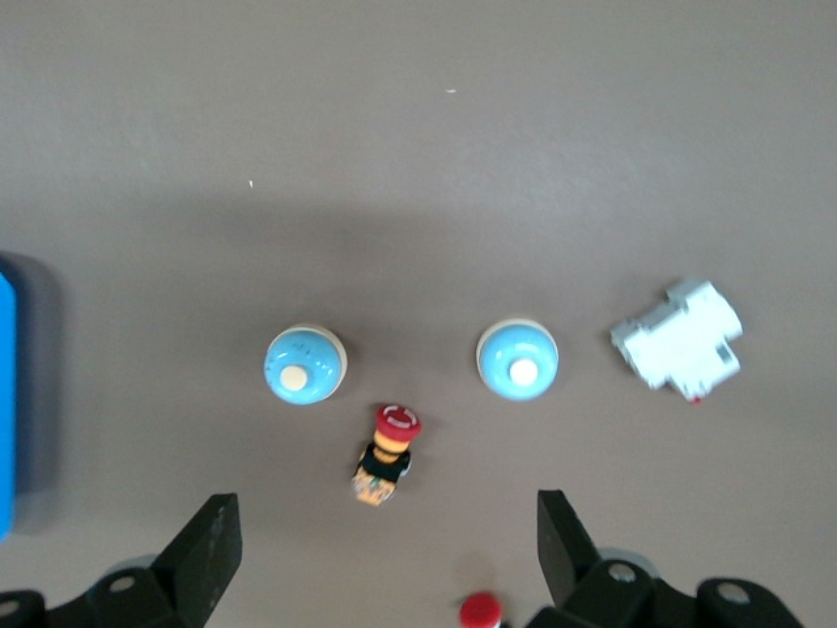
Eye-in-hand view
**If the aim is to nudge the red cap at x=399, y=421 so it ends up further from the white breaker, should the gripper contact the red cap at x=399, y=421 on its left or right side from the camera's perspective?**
right

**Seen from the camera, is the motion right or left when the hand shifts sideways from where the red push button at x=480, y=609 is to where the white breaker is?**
right

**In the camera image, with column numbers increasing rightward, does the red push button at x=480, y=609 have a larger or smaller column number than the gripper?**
larger

